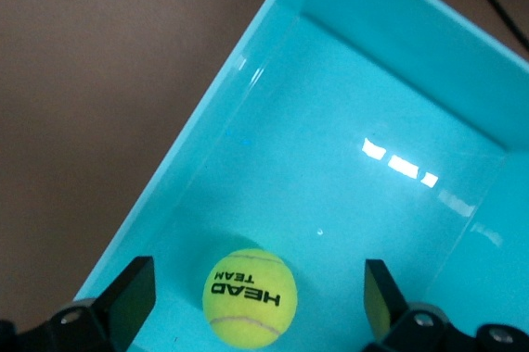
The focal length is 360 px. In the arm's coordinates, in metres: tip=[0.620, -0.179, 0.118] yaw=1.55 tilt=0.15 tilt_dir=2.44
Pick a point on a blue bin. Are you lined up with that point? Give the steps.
Blue bin: pixel (394, 88)
Going straight down, the gripper lands at: (256, 212)
Gap right in the picture ≈ 0.114 m
Gap up in the picture ≈ 0.097 m
Picture right, in the arm's axes = (cos(yaw), sin(yaw)) = (cos(1.55), sin(1.55)) = (0.021, 1.000)
Picture up, in the arm's axes = (-sin(yaw), cos(yaw)) = (-1.000, 0.021)
Move = gap right · picture right + gap up · picture up = 0.114 · (0.021, 1.000) + 0.097 · (-1.000, 0.021) = (-0.095, 0.116) m
Goal = tip + move = (0.620, -0.179) + (-0.095, 0.116) = (0.525, -0.063) m
Distance to move = √((-0.095)² + 0.116²) = 0.150 m
Lined up (within 0.02 m)? 0.150 ≥ 0.02, so no
